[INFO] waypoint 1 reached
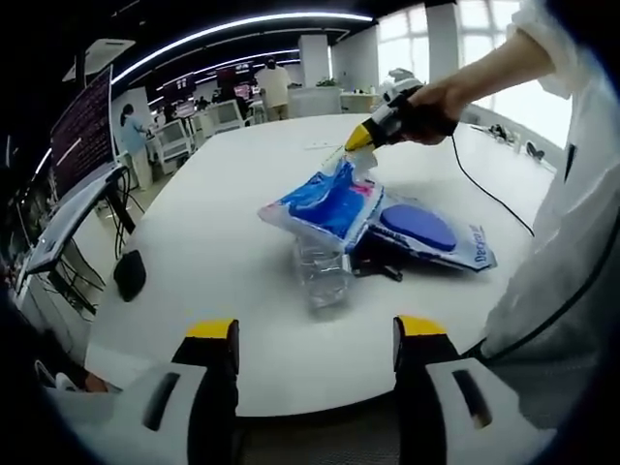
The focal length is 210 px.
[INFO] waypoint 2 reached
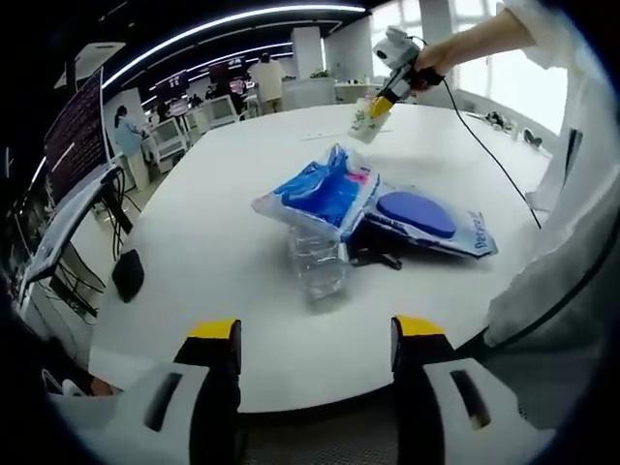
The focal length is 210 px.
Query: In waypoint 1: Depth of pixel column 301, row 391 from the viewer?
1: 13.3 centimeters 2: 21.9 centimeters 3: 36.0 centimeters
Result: 1: 13.3 centimeters
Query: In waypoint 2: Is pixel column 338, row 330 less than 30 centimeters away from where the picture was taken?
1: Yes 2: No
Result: 1: Yes
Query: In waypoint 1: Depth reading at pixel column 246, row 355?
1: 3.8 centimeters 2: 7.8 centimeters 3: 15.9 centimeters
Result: 3: 15.9 centimeters
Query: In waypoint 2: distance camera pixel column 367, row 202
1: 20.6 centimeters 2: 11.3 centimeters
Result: 1: 20.6 centimeters
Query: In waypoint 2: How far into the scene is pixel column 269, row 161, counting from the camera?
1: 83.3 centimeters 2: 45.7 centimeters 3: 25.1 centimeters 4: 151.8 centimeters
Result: 2: 45.7 centimeters
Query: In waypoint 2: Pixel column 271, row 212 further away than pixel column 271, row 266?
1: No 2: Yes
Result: 1: No
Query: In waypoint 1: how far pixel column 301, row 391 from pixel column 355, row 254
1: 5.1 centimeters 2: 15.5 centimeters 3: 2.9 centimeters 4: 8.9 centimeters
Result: 2: 15.5 centimeters
